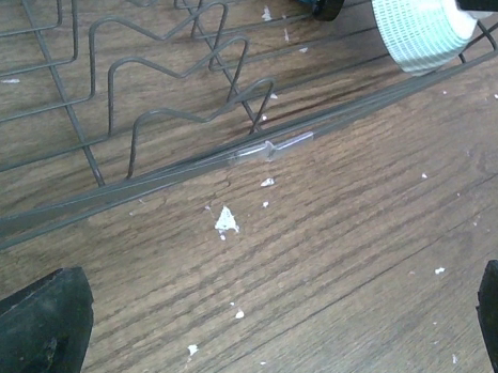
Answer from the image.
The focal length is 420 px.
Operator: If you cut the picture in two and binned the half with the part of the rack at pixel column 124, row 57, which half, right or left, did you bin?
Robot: Left
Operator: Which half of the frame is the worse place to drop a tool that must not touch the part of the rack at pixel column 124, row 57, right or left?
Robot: Left
